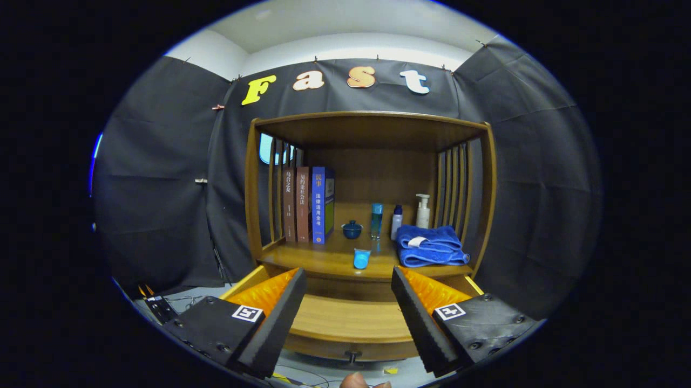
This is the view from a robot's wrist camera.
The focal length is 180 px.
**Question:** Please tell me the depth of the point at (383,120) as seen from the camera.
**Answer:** I'd estimate 32.7 centimeters.

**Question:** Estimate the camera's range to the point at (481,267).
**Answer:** About 73.6 centimeters.

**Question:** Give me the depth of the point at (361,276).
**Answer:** It's roughly 34.5 centimeters from the lens.

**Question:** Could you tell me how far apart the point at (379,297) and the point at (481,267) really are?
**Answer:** Close to 80.6 centimeters.

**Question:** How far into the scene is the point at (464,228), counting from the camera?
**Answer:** Looks like 40.0 centimeters.

